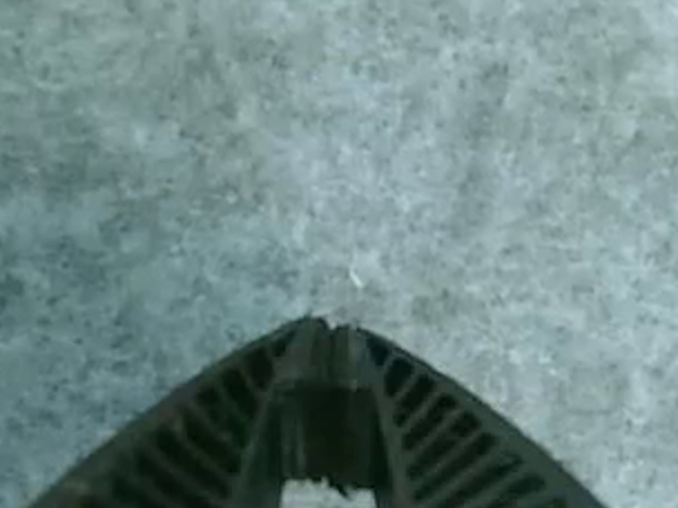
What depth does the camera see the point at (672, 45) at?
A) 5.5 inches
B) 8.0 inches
A
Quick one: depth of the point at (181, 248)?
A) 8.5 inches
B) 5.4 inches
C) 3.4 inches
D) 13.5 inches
B
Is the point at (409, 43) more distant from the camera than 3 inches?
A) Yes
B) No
A
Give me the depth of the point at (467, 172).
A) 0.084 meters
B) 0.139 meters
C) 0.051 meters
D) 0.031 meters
B
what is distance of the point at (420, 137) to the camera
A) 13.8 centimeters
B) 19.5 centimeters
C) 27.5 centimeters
A
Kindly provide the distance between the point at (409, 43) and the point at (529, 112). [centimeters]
2.0 centimeters.
